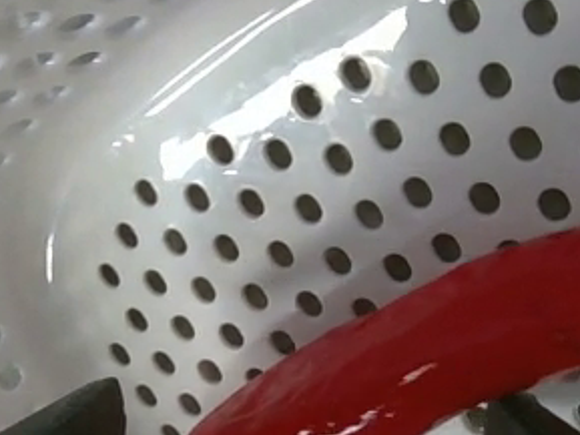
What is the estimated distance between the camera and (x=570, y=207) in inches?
5.35

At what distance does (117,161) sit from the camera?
0.555 feet

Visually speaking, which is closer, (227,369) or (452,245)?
(452,245)

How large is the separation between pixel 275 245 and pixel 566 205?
5.7cm

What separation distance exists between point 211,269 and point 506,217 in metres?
0.064

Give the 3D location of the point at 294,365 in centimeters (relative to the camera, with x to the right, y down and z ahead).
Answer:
(0.1, 2.8, 14.5)

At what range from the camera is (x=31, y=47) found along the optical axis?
0.128 m

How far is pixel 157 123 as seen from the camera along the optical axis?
162 mm

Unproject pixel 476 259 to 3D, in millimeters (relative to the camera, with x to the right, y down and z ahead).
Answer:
(32, 7, 136)

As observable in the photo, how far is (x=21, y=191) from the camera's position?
173 millimetres

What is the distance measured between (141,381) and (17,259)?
0.133 feet

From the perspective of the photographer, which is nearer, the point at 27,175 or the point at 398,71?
the point at 398,71

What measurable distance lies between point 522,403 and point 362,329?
0.030 metres

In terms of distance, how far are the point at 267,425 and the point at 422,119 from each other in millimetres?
62

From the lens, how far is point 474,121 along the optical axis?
0.138m

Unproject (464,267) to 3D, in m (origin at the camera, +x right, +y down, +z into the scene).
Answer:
(0.030, 0.009, 0.135)

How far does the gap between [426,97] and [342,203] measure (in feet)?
0.086

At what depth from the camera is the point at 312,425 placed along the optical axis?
5.36 inches

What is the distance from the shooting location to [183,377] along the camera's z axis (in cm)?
18.3

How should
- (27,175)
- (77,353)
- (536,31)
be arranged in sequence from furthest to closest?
(77,353) → (27,175) → (536,31)

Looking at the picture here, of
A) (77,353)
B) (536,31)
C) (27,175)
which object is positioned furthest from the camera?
(77,353)

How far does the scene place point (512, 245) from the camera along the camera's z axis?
0.143m
